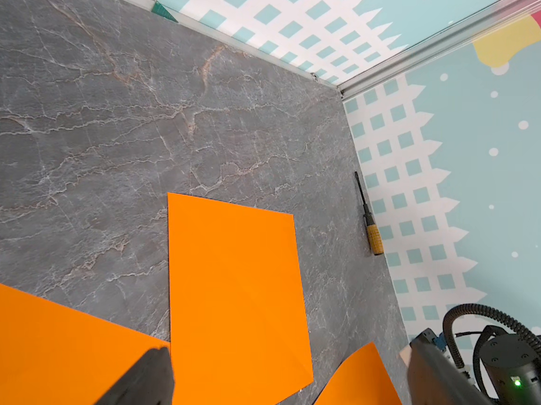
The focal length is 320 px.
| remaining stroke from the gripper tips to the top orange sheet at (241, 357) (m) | 0.14 |
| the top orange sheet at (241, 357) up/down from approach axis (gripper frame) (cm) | down: 18 |
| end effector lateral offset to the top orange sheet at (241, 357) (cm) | left: 4 |
